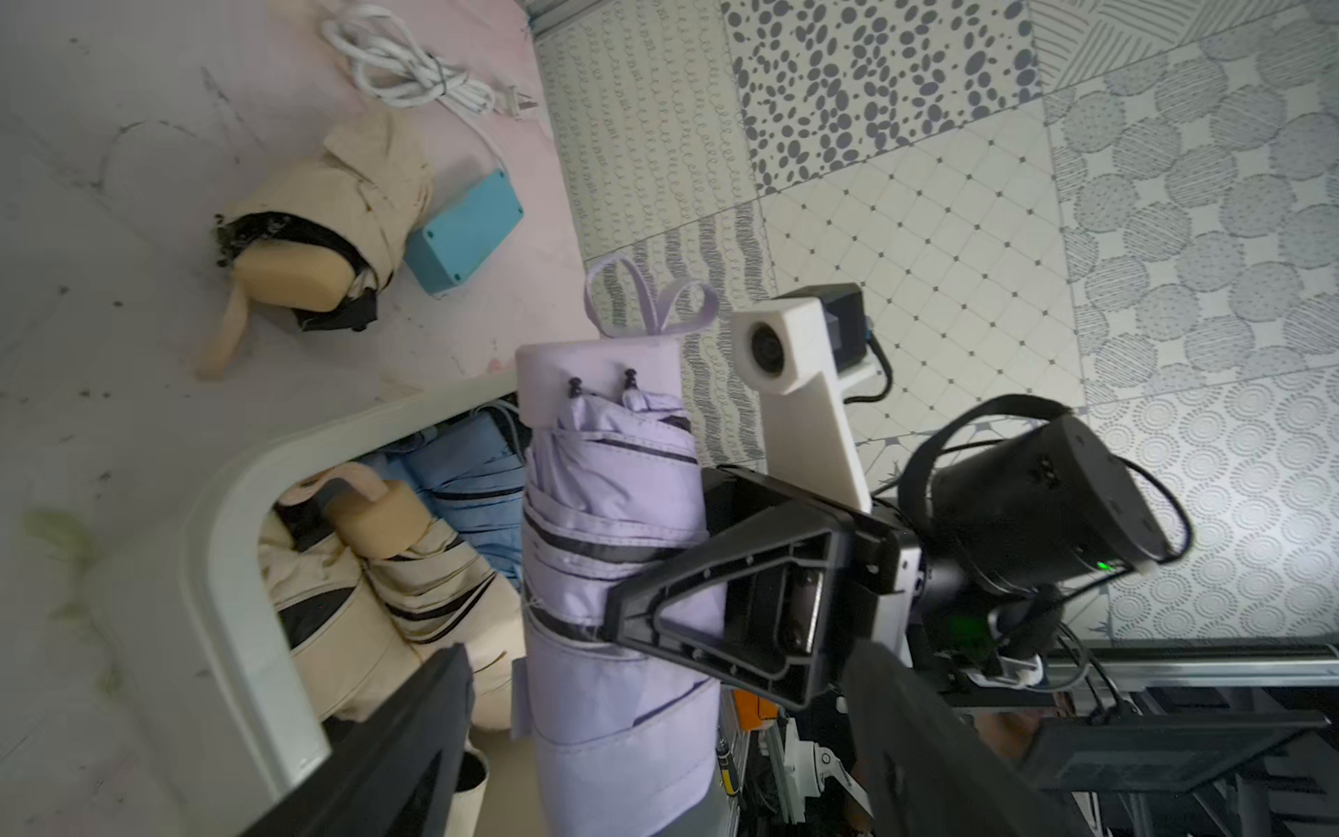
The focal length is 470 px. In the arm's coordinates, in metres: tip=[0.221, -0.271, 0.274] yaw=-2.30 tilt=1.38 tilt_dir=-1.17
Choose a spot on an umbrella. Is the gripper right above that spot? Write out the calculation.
Umbrella: at (607, 508)
Going straight down, the gripper lands at: (301, 701)
Gap right in the picture ~ 0.016 m
Gap up in the picture ~ 0.045 m
Picture right, in the arm's axes = (cos(yaw), sin(yaw)) = (cos(-2.30), sin(-2.30)) = (-0.666, -0.746)
Picture up, in the arm's axes = (-sin(yaw), cos(yaw)) = (0.746, -0.666)
Move = gap right * picture right + gap up * picture up = 0.016 * (-0.666, -0.746) + 0.045 * (0.746, -0.666) = (0.023, -0.042) m
New position = tip + move = (0.221, -0.271) + (0.023, -0.042) = (0.244, -0.313) m
Length of the move = sqrt(0.023**2 + (-0.042)**2) = 0.048 m
Lined up (within 0.02 m)? 0.048 >= 0.02, so no
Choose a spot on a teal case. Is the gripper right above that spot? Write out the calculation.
Teal case: at (463, 231)
Going straight down, the gripper lands at: (301, 701)
Gap right in the picture ~ 0.058 m
Gap up in the picture ~ 0.345 m
Picture right, in the arm's axes = (cos(yaw), sin(yaw)) = (cos(-2.30), sin(-2.30)) = (-0.666, -0.746)
Picture up, in the arm's axes = (-sin(yaw), cos(yaw)) = (0.746, -0.666)
Move = gap right * picture right + gap up * picture up = 0.058 * (-0.666, -0.746) + 0.345 * (0.746, -0.666) = (0.219, -0.273) m
New position = tip + move = (0.221, -0.271) + (0.219, -0.273) = (0.440, -0.544) m
Length of the move = sqrt(0.219**2 + (-0.273)**2) = 0.350 m
Lined up (within 0.02 m)? 0.350 >= 0.02, so no
